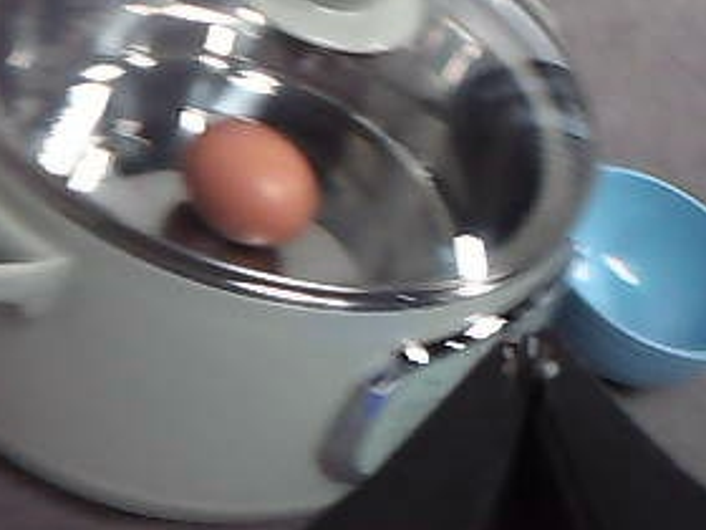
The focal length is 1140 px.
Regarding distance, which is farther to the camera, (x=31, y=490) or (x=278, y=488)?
(x=31, y=490)

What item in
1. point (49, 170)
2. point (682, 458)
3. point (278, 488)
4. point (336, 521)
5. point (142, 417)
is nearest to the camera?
point (336, 521)

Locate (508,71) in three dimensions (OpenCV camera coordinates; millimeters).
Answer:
(65, -82, 481)

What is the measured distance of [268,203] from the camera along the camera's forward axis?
0.437 metres

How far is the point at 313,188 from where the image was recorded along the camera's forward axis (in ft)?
1.490

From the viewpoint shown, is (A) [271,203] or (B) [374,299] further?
(A) [271,203]

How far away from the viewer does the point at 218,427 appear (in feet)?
1.207

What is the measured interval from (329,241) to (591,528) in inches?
16.49

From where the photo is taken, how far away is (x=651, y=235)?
573mm

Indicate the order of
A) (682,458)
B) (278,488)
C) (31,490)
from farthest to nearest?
(682,458) → (31,490) → (278,488)

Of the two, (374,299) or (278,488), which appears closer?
(374,299)

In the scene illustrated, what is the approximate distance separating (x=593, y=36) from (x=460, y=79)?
0.982 feet

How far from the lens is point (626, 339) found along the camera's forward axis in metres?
0.486

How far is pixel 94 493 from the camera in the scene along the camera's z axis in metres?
0.399

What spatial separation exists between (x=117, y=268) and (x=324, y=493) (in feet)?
0.390

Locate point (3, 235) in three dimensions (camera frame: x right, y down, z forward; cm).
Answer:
(-9.6, -0.9, 34.0)

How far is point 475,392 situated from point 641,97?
0.646m

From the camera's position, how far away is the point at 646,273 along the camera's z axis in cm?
57.4

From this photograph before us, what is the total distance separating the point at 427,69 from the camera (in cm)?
49.8

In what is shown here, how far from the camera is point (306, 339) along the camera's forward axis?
1.127 ft

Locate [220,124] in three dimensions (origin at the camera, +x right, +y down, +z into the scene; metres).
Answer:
(-0.051, -0.054, 0.450)

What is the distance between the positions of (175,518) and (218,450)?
4.8cm
